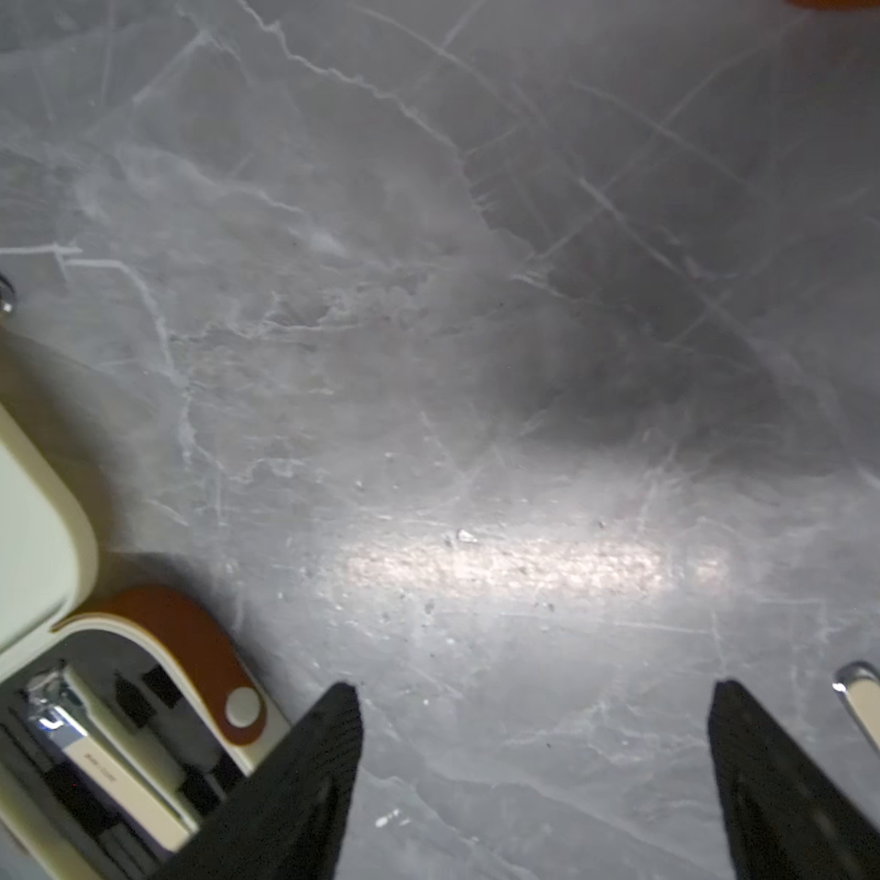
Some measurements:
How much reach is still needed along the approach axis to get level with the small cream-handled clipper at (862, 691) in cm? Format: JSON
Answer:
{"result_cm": 4.3}
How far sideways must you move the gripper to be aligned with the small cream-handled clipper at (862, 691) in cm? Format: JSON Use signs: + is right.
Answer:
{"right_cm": 11.0}
